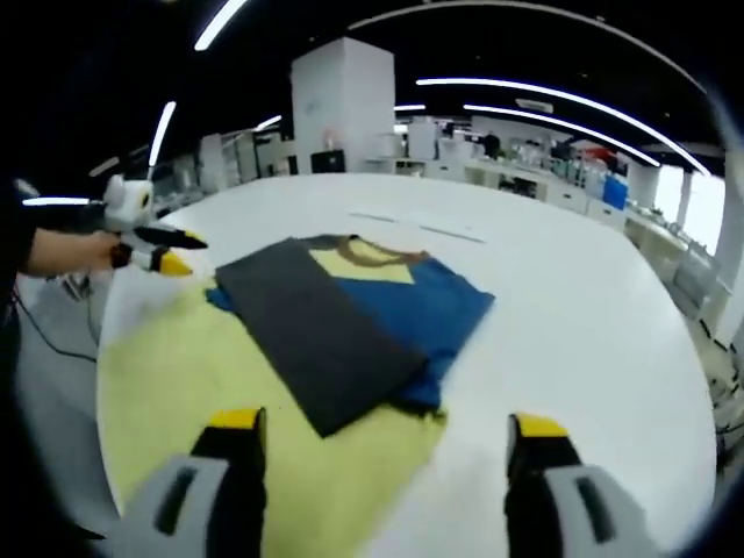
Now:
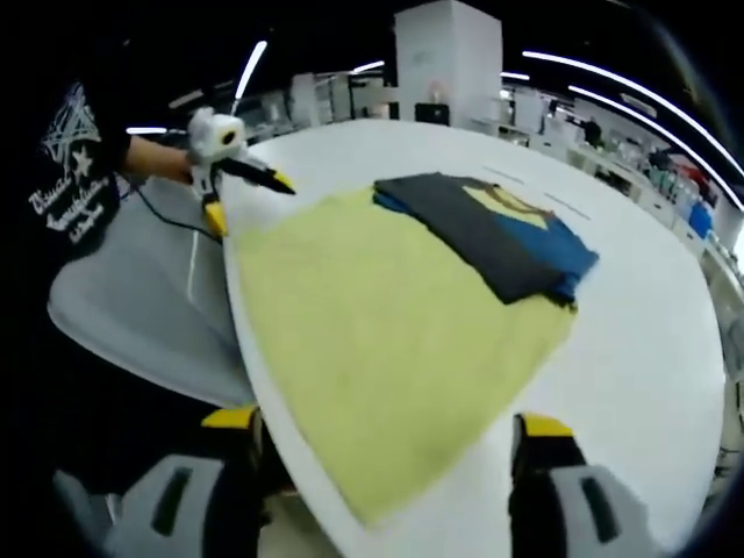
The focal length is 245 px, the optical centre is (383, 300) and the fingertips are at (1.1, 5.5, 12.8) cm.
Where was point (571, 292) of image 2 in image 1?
[434, 393]
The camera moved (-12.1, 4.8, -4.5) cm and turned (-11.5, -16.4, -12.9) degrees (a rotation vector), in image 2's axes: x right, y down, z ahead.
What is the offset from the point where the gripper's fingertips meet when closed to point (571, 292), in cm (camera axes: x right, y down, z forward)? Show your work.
Match in image 1: (434, 393)
Lens distortion: too large to triangulate
Estimated depth: about 19.3 cm
Right of the camera: about 18.9 cm
Down from the camera: about -0.8 cm
Offset = (right, down, depth) - fingertips = (18.9, -0.8, 19.3) - (1.1, 5.5, 12.8) = (17.8, -6.3, 6.5) cm
Would the fingertips close on that exact spot? no
